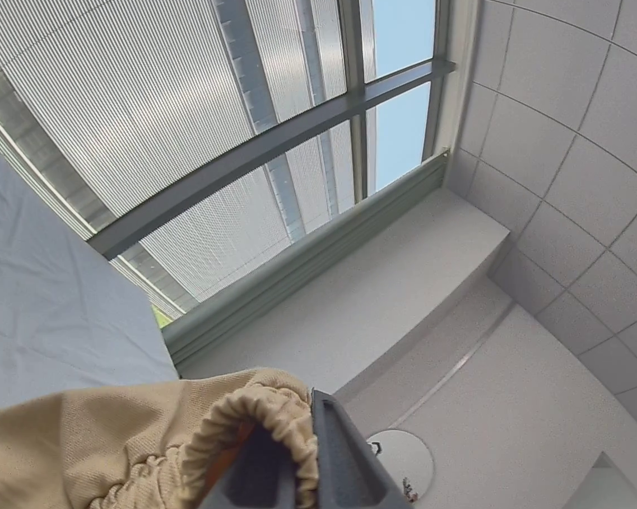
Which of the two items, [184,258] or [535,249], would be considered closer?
[184,258]

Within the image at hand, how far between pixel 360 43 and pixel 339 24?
153mm

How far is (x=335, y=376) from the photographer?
1841mm

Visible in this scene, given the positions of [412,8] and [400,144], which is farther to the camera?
[400,144]

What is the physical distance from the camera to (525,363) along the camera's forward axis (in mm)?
2344

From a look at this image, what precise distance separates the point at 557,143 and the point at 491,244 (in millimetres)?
1024

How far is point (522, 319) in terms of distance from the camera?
102.04 inches

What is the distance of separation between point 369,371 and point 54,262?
1947 mm

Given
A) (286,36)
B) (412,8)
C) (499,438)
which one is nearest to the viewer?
(286,36)

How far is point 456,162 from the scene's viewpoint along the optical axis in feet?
8.148

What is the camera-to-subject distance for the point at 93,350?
683 mm

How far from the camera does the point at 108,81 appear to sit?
0.819m

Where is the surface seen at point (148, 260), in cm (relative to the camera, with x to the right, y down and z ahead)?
(-88.1, 3.6, 136.0)

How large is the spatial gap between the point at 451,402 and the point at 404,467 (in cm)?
67.5

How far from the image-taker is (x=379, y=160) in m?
2.145

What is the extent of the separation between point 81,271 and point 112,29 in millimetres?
890

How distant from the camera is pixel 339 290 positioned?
2199mm

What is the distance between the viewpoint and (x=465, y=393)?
227.0cm

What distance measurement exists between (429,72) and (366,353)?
2016mm

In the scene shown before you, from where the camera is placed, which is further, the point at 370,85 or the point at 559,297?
the point at 559,297

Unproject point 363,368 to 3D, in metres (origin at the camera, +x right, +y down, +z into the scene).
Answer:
(0.307, 0.760, 1.861)

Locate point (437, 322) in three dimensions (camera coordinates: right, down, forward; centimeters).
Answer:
(112.0, 63.5, 260.0)

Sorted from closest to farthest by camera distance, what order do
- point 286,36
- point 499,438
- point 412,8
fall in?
point 286,36, point 412,8, point 499,438
